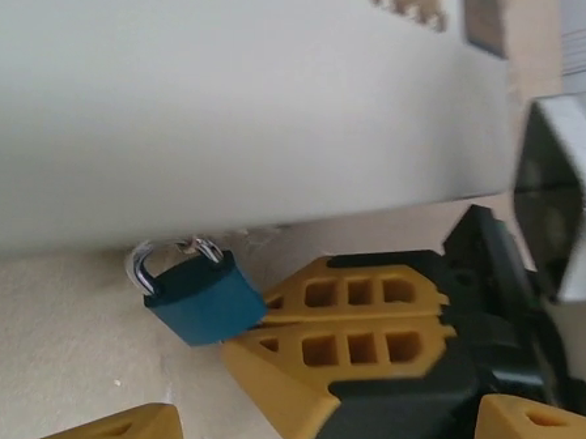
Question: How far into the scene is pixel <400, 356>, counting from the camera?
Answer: about 5.4 inches

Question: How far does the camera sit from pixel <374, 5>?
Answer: about 4.8 inches

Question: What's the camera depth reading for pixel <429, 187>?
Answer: about 5.6 inches

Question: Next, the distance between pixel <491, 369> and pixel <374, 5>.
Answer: about 3.7 inches

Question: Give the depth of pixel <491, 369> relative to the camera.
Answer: about 5.0 inches

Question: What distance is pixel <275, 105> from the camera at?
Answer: about 4.0 inches

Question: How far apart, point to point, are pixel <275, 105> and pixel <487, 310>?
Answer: about 3.6 inches

